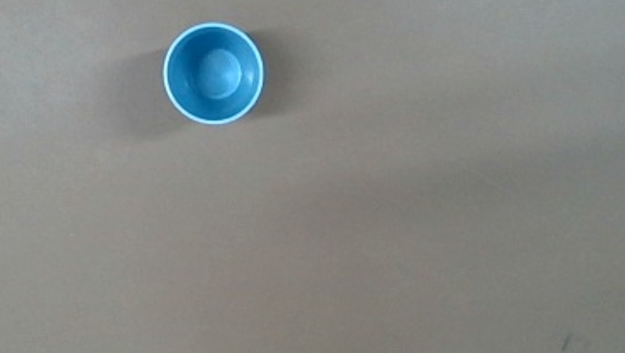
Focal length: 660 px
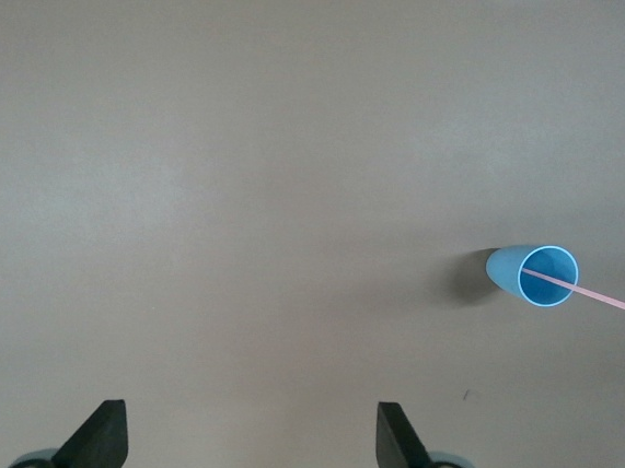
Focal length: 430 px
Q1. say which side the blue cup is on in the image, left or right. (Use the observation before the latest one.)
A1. left

